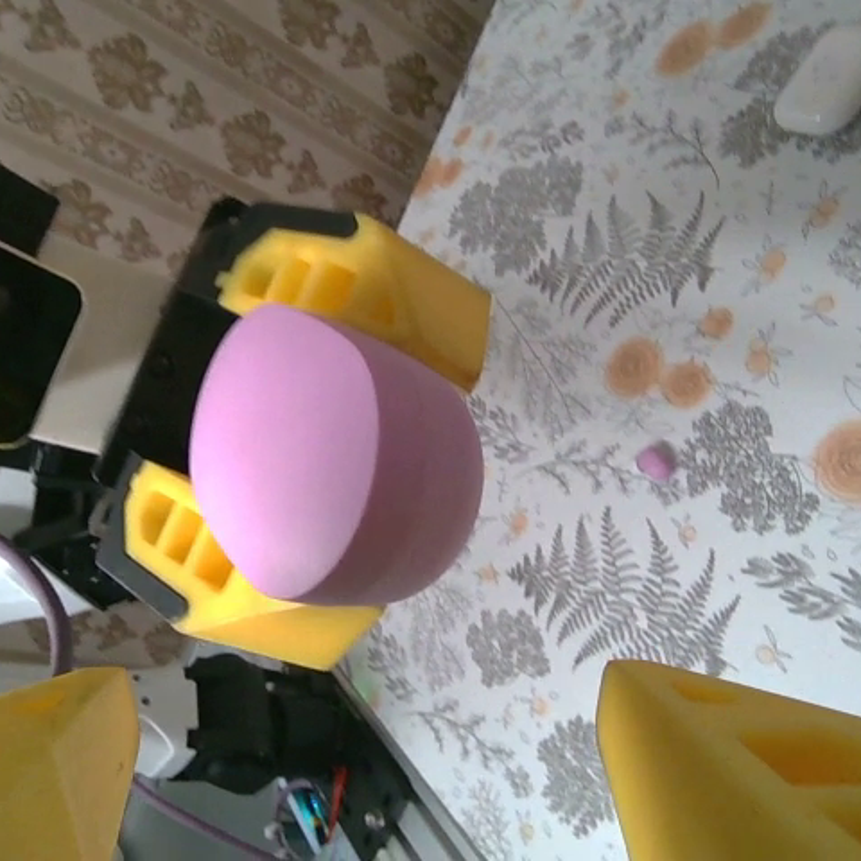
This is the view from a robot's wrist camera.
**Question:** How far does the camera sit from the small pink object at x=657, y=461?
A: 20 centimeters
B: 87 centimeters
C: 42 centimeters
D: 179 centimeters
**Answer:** C

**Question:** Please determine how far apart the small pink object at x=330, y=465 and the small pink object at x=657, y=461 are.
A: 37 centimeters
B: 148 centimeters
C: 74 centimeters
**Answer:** A

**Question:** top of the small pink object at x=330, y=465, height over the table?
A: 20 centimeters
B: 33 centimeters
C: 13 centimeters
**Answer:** B

